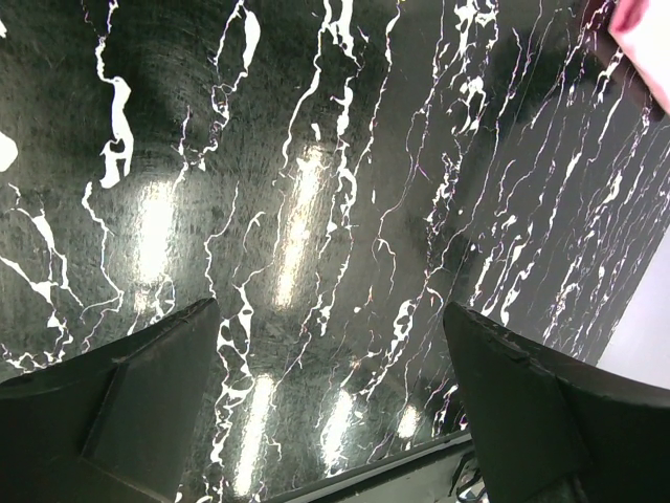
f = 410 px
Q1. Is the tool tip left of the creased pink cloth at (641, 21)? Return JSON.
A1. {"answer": true}

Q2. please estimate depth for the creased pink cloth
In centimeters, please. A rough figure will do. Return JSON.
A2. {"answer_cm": 38}

